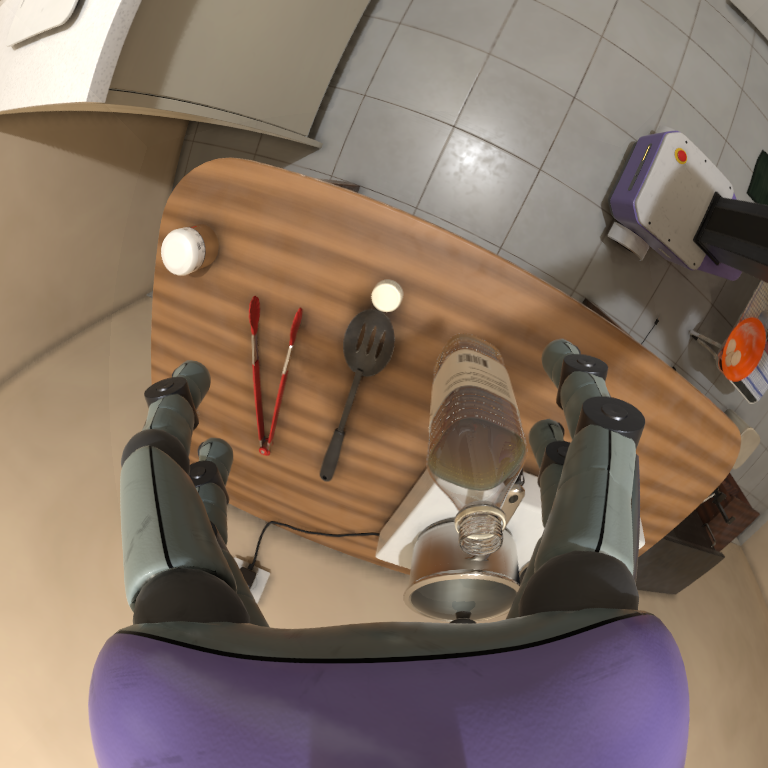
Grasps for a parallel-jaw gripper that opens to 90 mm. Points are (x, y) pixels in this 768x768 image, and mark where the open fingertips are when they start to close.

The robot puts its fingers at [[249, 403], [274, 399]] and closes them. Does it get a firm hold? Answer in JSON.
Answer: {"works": true}

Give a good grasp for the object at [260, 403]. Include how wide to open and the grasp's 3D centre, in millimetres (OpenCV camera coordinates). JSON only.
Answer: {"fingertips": [[246, 381], [275, 387]], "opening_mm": 51, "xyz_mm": [-188, 0, 512]}

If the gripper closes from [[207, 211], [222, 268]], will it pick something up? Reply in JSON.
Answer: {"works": false, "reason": "misses"}

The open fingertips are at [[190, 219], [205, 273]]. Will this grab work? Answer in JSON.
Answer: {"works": true}

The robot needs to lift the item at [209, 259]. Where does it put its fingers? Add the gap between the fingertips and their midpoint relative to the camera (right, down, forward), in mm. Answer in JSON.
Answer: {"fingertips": [[183, 220], [198, 277]], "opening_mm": 82, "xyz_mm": [-254, -178, 389]}

